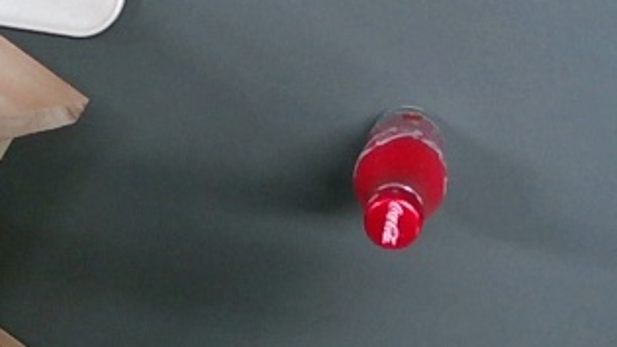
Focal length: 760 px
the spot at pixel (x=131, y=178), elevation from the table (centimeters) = 0.0
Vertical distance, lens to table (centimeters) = 52.9
